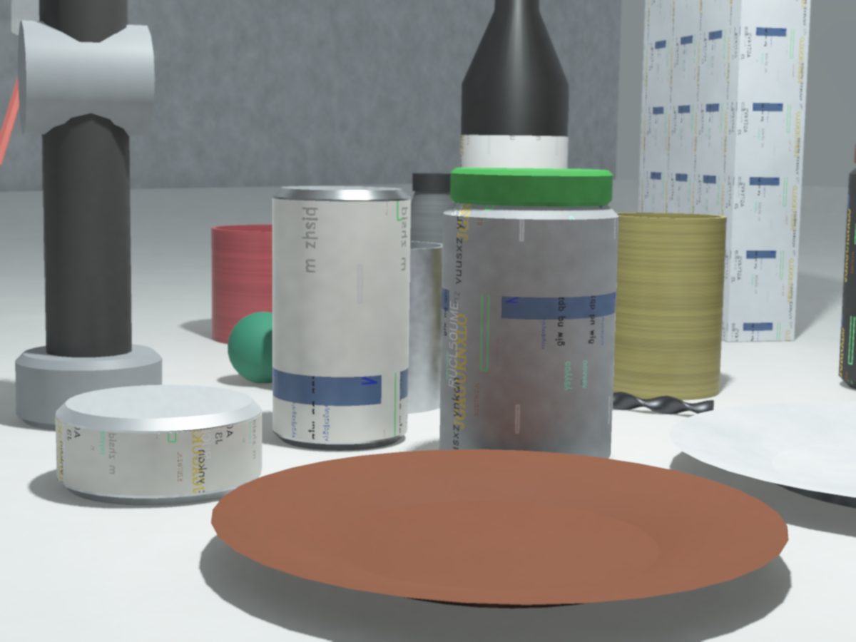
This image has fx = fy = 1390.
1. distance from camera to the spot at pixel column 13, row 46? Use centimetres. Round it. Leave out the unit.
369
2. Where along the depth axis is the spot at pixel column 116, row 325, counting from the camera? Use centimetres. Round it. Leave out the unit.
70
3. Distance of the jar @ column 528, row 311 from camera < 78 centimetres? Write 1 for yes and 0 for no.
1
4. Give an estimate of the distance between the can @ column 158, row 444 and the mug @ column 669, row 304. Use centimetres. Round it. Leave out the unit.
35
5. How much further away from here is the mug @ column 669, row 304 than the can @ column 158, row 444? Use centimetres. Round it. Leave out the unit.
24
